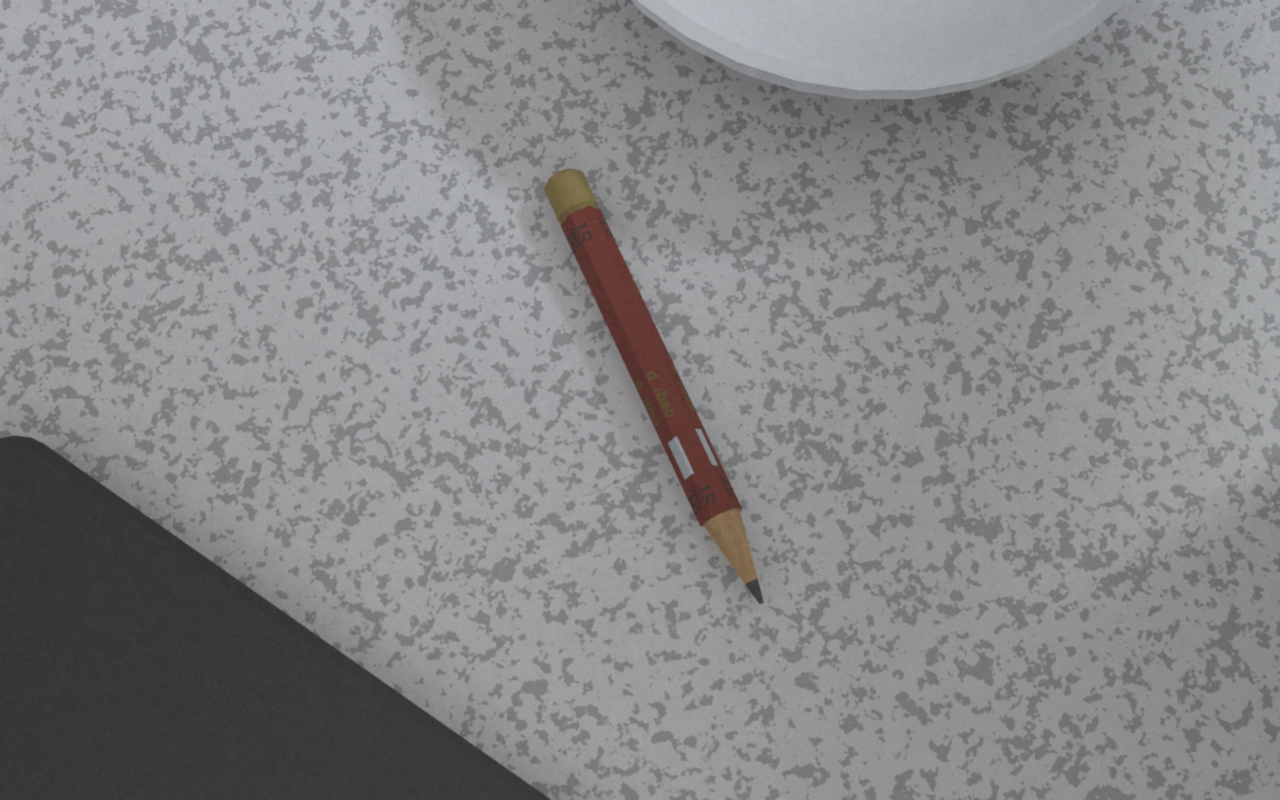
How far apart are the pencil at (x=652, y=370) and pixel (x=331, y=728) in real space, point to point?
Approx. 3.2 inches.
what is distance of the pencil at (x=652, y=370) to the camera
Approx. 11.2 inches.
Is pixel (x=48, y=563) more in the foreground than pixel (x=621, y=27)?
Yes.
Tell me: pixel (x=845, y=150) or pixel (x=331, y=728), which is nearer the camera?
Pixel (x=331, y=728).
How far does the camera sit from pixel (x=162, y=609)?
Approx. 10.5 inches.
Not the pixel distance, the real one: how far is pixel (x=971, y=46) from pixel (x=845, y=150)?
Approx. 1.1 inches.
